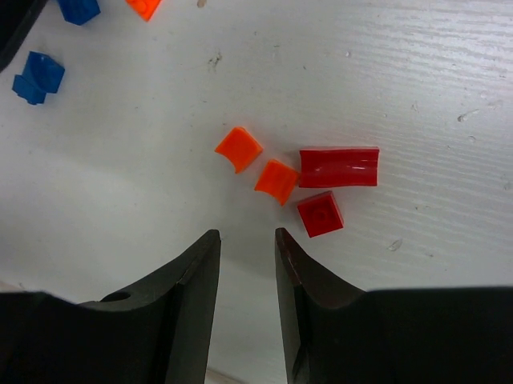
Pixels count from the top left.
The distance from the fingertips to the small blue brick at 77,11 is 142 mm.
In the comparison of the tiny red plastic brick at 319,211 and the studded blue brick at 43,72, the gripper's nearest is the tiny red plastic brick.
